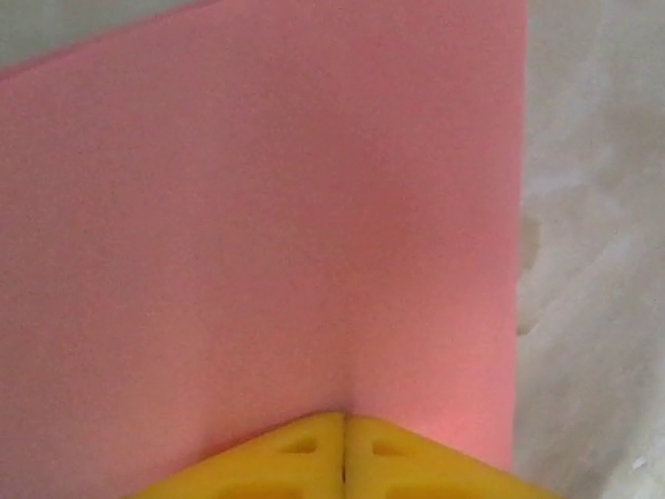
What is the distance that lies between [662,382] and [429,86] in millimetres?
141

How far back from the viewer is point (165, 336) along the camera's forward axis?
0.070m

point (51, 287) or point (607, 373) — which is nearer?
point (51, 287)

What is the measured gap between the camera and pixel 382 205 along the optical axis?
7.8 cm

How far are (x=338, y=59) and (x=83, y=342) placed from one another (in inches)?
1.58

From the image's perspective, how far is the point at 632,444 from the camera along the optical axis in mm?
180

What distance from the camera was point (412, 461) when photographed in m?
0.076

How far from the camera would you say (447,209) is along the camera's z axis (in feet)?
0.280

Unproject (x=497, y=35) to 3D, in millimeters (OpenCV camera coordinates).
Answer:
(21, -27, 77)

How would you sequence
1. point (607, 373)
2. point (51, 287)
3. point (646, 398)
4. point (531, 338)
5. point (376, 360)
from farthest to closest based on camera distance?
point (646, 398)
point (607, 373)
point (531, 338)
point (376, 360)
point (51, 287)

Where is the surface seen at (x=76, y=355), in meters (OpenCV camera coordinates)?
(-0.027, 0.011, 0.066)

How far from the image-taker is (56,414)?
68mm

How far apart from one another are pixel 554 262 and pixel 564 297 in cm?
1.1

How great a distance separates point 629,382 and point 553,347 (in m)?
0.048

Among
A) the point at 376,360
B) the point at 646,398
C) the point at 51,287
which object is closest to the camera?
the point at 51,287

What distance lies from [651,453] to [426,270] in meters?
0.149

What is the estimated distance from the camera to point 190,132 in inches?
2.38

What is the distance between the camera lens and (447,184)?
0.083 m

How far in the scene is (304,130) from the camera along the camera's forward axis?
67 mm

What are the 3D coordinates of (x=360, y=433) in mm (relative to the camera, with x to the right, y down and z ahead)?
(4, 24, 84)

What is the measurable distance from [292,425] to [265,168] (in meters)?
0.039

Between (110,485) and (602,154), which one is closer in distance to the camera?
(110,485)
